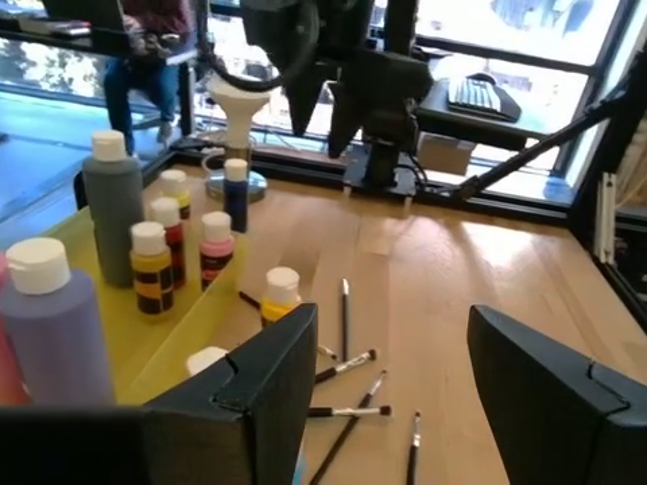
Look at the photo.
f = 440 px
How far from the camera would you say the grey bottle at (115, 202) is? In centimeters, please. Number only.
43.2

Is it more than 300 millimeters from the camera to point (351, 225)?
Yes.

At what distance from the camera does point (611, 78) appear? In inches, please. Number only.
119.0

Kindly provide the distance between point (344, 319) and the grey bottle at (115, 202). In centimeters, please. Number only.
25.9

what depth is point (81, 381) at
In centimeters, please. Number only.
28.4

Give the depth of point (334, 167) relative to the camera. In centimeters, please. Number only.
80.4

